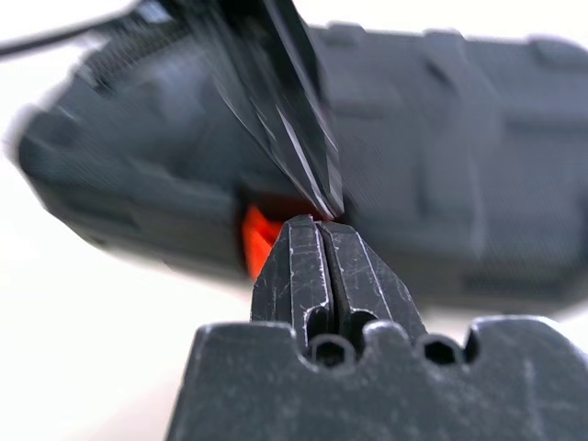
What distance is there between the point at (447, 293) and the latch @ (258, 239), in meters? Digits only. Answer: 0.066
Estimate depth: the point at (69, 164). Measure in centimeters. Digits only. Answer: 13.4
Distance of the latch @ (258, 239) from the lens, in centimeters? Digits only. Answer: 11.7
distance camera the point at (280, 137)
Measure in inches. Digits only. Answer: 4.3
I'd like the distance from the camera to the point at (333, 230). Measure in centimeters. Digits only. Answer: 8.5
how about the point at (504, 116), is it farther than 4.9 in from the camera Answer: Yes
